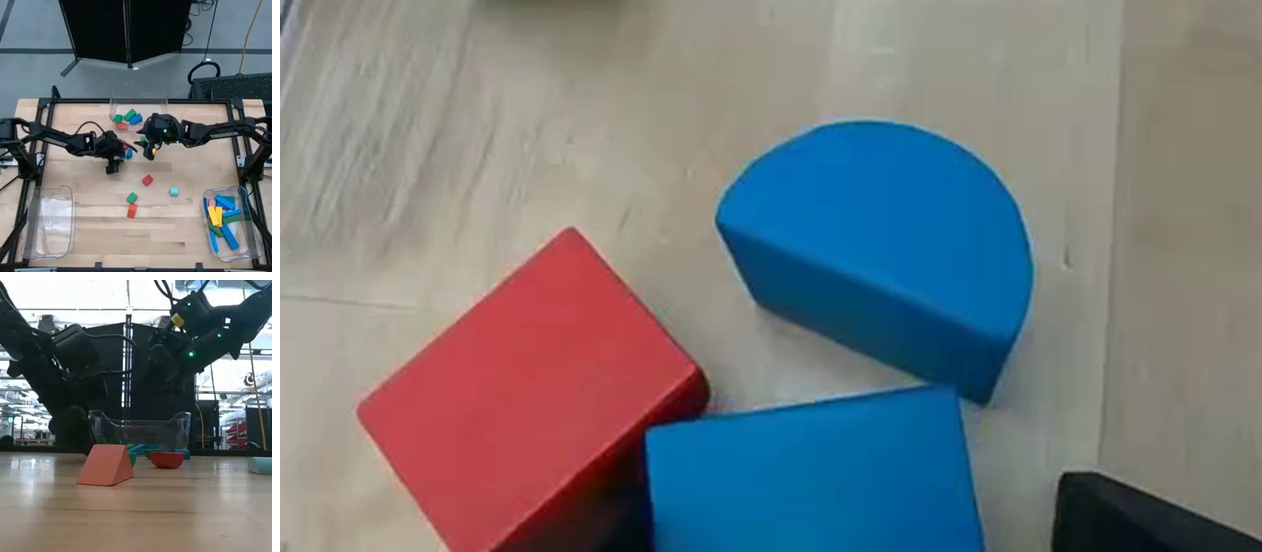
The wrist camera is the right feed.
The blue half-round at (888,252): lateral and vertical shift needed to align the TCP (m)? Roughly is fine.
You point straight at the blue half-round at (888,252) after moving 0.00 m to the right and 0.04 m up.
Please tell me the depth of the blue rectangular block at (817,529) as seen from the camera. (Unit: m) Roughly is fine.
Along the camera's viewing axis, the blue rectangular block at (817,529) is 0.09 m out.
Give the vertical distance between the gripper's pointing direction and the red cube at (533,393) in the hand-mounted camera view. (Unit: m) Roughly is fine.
In the end effector frame, the vertical misalignment between the approach axis and the red cube at (533,393) is 0.02 m up.
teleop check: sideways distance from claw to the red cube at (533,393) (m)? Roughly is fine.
The off-center distance of the red cube at (533,393) from the gripper centerline is 0.04 m to the left.
